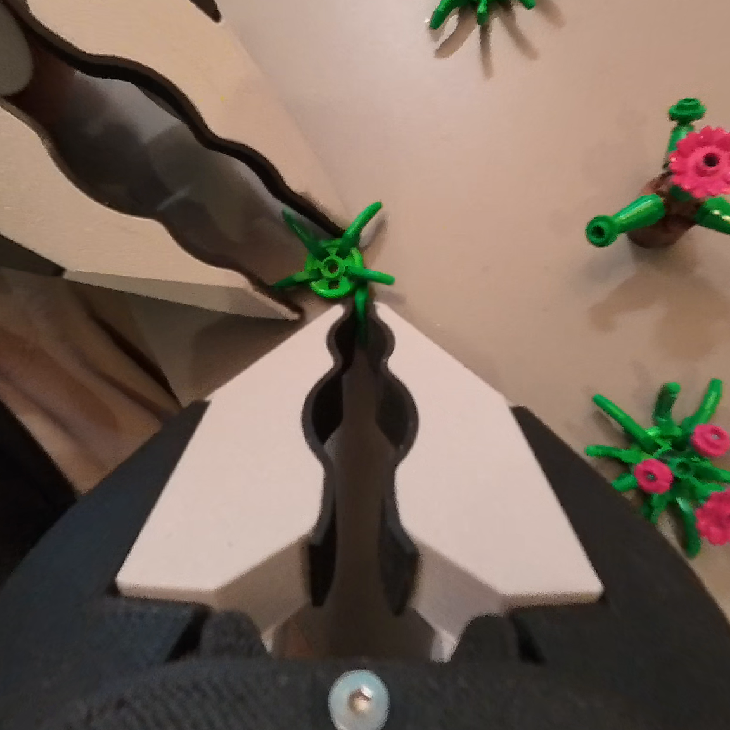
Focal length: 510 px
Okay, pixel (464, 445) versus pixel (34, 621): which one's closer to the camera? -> Pixel (34, 621).
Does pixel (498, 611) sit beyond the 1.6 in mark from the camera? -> Yes.
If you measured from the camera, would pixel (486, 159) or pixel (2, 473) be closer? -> Pixel (486, 159).
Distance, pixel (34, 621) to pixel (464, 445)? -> 2.5 in.
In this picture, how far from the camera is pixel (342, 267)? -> 6.1 in.
